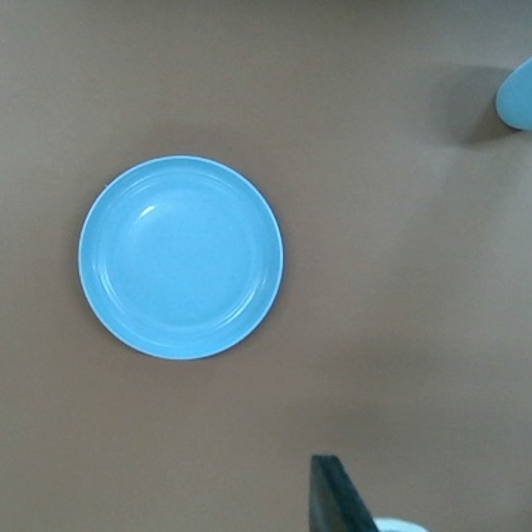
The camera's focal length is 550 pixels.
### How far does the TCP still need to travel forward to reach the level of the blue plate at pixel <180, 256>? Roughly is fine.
16 inches

